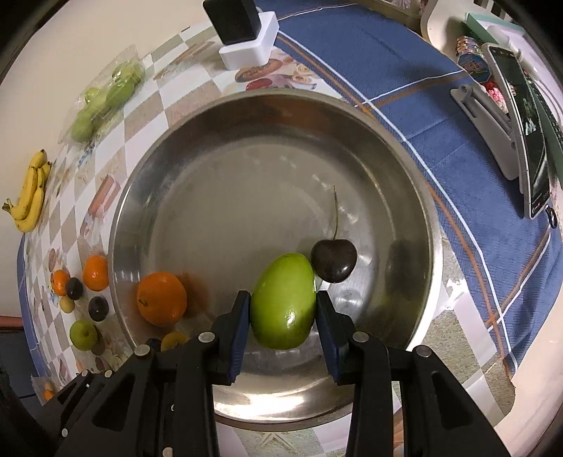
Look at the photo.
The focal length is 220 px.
(1) Which one is deeper in the image, the point at [147, 179] or the point at [221, 418]?
Solution: the point at [147, 179]
(2) Which one is deeper in the image, the point at [232, 90] or the point at [428, 224]?
Solution: the point at [232, 90]
(3) Which one is deeper in the image, the point at [279, 301] or the point at [344, 302]?
Solution: the point at [344, 302]
(4) How long would a straight line from the point at [147, 179] to the point at [232, 90] be in cm? Round it.
Solution: roughly 12 centimetres
(5) How far does the point at [400, 303] lie from the point of view of this shot in cm? Round it.
Solution: roughly 11 centimetres
